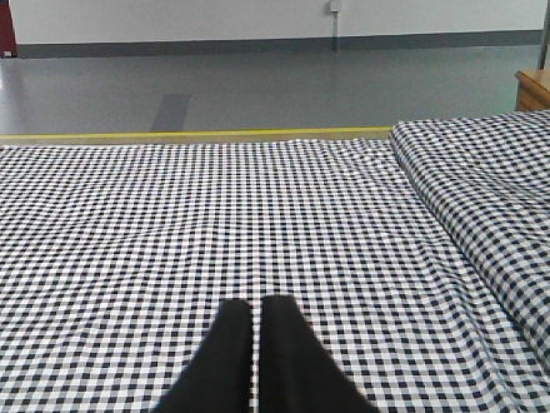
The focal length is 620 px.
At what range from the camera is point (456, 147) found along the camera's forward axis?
128.8 cm

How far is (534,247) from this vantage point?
89.5 cm

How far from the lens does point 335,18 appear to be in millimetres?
4334

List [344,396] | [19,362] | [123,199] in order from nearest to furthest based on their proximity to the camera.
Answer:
[344,396]
[19,362]
[123,199]

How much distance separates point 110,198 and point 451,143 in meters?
0.706

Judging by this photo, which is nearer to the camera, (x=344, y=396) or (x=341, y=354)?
(x=344, y=396)

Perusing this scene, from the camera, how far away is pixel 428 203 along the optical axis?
3.818ft

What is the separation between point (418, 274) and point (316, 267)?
154 millimetres

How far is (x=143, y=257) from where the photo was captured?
3.325 feet

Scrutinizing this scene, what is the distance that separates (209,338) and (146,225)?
1037 mm

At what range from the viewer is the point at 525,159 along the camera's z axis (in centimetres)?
120.3

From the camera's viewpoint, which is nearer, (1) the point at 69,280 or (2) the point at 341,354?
(2) the point at 341,354

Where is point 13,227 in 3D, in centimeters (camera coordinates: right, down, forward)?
(-47.6, 3.8, 111.9)

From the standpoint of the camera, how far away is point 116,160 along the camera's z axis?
1402 millimetres

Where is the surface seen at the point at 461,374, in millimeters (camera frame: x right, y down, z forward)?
(223, 201, 763)

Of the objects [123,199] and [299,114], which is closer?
[123,199]

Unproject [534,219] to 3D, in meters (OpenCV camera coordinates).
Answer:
(0.396, 0.020, 0.970)

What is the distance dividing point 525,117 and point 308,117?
1804 millimetres

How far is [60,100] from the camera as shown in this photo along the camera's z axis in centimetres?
348.0

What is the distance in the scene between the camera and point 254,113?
3.203 m

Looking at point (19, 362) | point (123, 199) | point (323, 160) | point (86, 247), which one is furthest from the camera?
point (323, 160)

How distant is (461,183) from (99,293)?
65.4 cm

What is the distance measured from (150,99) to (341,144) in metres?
2.211
